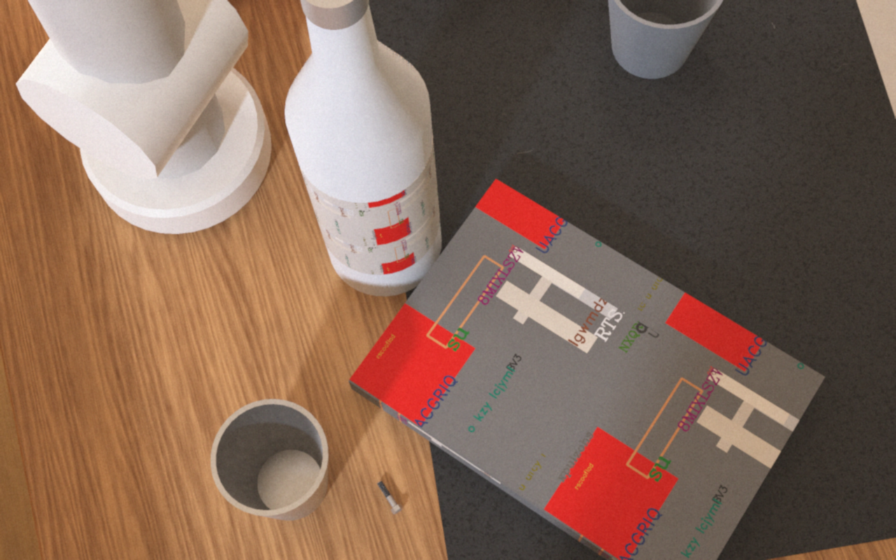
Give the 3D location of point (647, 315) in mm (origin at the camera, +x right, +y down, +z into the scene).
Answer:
(126, 22, 750)

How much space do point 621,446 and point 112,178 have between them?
1.217ft

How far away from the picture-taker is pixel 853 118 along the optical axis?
81.6 cm

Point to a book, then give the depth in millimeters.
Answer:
[586, 385], 735 millimeters

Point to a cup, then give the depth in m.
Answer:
(271,460), 0.740 m

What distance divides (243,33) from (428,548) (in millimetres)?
331

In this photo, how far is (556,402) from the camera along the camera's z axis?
732mm

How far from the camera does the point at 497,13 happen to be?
85.3 centimetres

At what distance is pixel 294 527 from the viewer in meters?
0.729

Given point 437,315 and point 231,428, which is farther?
point 437,315

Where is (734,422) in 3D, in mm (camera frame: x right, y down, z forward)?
(175, 87, 724)

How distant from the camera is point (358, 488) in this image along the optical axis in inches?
29.00

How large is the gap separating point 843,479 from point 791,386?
2.58 inches

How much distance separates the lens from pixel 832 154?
0.807 metres

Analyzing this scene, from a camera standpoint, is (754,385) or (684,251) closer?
(754,385)

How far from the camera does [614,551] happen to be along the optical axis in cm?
69.9

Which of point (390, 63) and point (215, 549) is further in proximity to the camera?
point (215, 549)

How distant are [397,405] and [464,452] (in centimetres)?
5.1

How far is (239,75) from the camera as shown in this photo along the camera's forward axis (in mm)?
804
